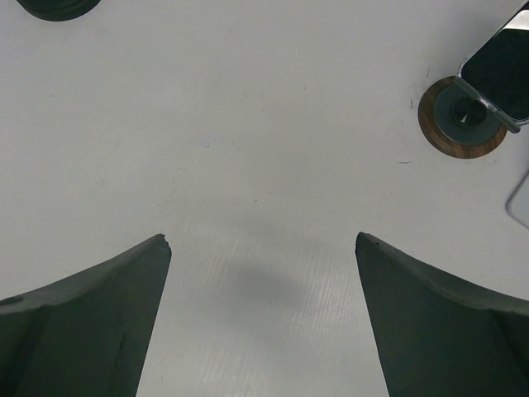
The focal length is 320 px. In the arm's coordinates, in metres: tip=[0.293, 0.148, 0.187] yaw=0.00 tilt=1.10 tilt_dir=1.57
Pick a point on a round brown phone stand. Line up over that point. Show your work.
Round brown phone stand: at (459, 127)
Going straight down, the gripper lands at: (266, 257)
Error right in the image ≈ 0.202 m
Error up in the image ≈ 0.131 m
Image right, in the arm's axes = (cos(yaw), sin(yaw)) = (cos(0.00), sin(0.00)) = (1.000, 0.000)
Image up, in the arm's axes = (-sin(yaw), cos(yaw)) = (0.000, 1.000)
Move = error right * image right + error up * image up = 0.202 * (1.000, 0.000) + 0.131 * (0.000, 1.000) = (0.202, 0.131) m
Goal = tip + move = (0.293, 0.148) + (0.202, 0.131) = (0.495, 0.279) m
Distance to move = sqrt(0.202^2 + 0.131^2) = 0.241 m
Lined up already (within 0.02 m)? 0.241 >= 0.02, so no
